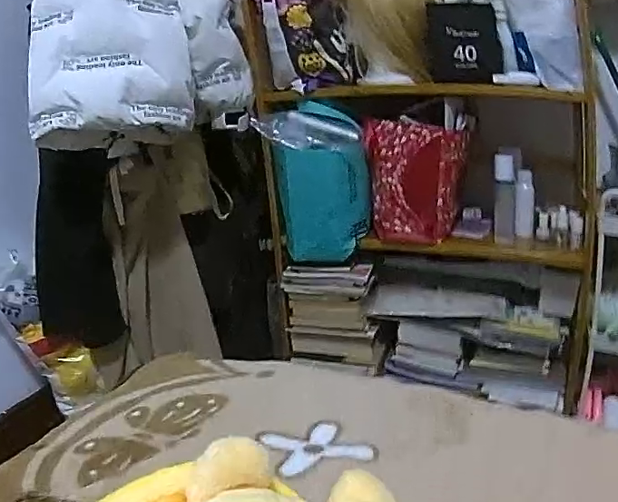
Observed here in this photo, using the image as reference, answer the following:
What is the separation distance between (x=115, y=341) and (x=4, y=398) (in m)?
0.364

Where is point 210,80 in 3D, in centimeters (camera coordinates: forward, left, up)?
(106.0, 17.7, 34.1)

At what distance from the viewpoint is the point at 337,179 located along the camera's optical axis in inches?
45.00

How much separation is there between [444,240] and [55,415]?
1.094 metres

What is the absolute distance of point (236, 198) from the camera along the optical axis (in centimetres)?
135.4

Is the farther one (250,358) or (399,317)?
(250,358)

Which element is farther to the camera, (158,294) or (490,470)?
(158,294)

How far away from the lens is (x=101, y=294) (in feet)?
3.834

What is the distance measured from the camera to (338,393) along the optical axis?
23.80 inches

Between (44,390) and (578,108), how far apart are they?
5.011ft

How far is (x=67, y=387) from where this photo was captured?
1.214 meters

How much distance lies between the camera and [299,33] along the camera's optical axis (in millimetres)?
1107

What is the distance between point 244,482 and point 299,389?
510 millimetres

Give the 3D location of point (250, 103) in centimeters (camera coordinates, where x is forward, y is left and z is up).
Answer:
(115.4, 11.0, 31.4)

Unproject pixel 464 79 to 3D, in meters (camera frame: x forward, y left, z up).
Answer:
(1.061, -0.319, 0.350)

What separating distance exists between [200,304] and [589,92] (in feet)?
3.156

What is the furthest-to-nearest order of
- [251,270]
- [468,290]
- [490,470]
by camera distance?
[251,270] > [468,290] > [490,470]

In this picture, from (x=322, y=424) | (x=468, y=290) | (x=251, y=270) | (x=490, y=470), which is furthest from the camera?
(x=251, y=270)

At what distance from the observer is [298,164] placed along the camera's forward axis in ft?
3.731

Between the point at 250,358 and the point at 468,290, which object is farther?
the point at 250,358

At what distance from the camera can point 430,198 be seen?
1.145m

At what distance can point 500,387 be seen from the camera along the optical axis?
118.2 centimetres

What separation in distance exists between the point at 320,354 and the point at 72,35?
0.857 metres
